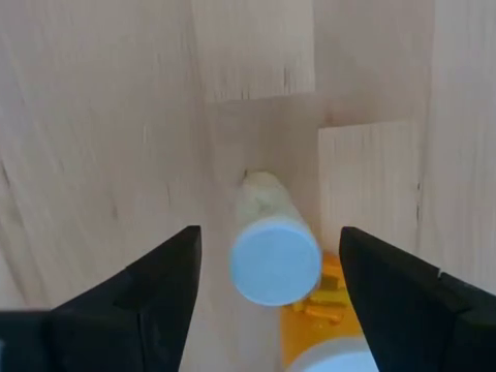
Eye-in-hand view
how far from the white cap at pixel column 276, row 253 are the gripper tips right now 1.8 cm.
